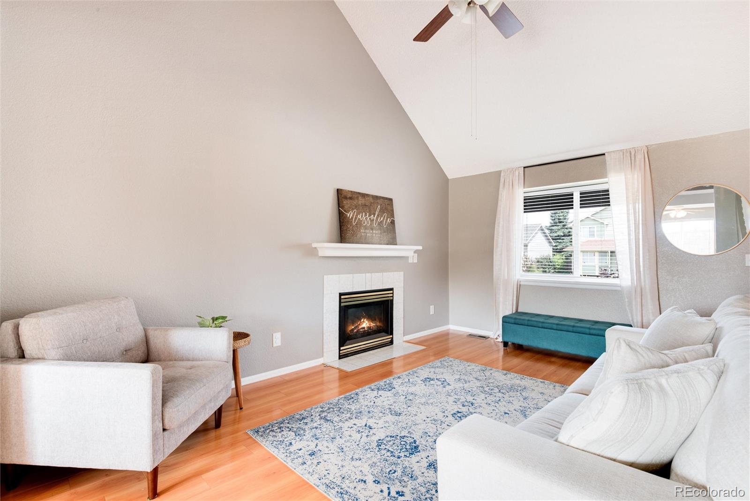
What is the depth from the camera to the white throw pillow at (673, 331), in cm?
181.2
